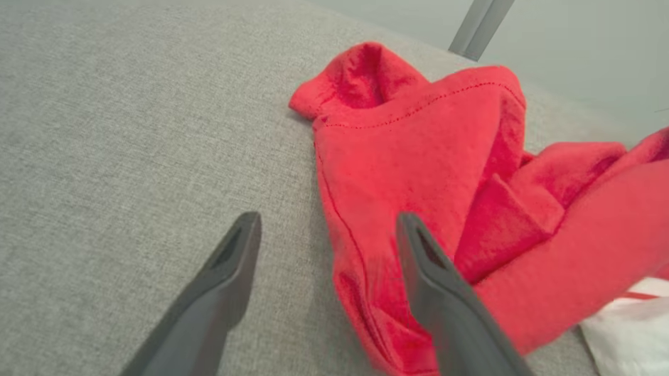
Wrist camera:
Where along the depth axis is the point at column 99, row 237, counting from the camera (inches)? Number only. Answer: 5.3
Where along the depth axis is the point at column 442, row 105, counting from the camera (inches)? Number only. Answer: 7.2
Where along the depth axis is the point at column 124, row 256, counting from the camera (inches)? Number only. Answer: 5.3
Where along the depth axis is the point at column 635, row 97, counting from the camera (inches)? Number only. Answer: 28.1
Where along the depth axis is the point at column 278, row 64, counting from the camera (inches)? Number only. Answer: 9.9
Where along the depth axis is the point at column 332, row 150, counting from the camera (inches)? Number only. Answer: 7.2
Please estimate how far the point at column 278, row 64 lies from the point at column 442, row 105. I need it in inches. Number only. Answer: 5.0
